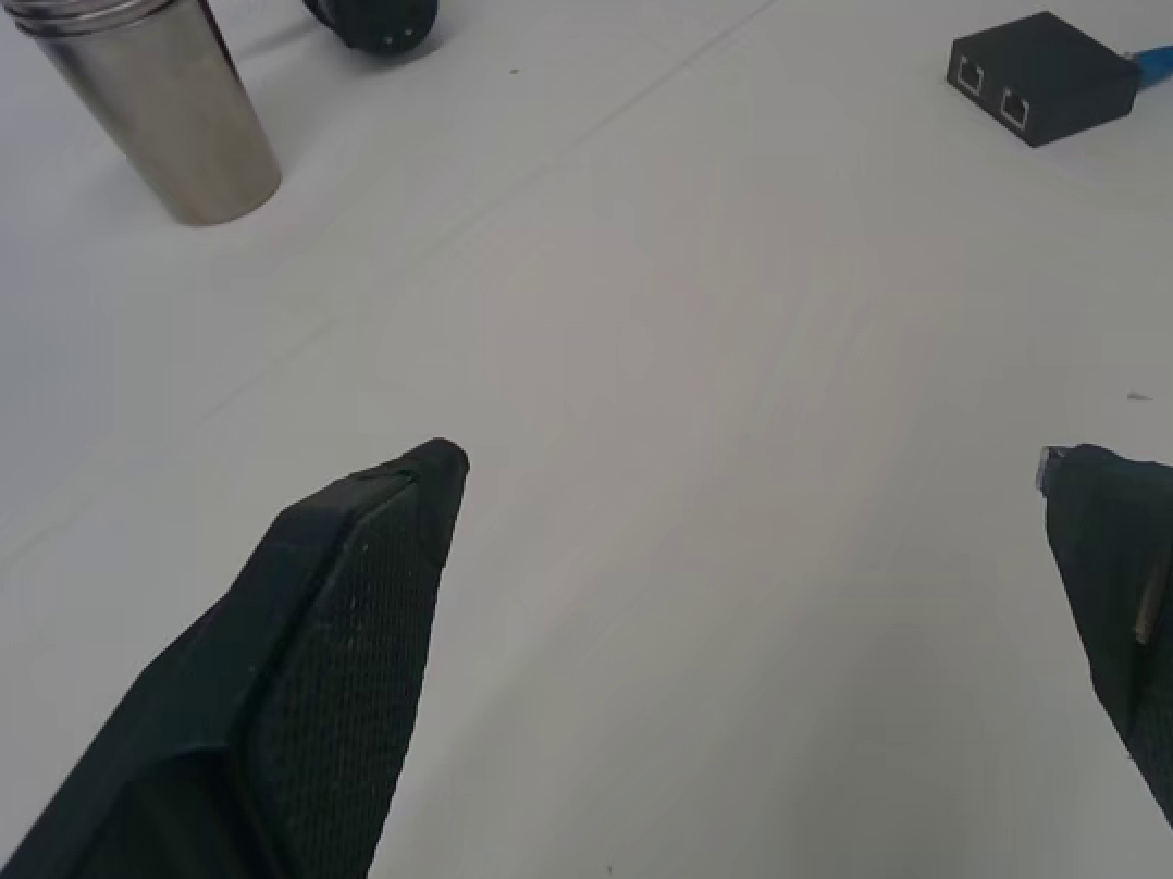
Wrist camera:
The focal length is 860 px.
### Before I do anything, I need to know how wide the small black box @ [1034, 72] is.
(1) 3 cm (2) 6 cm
(2) 6 cm

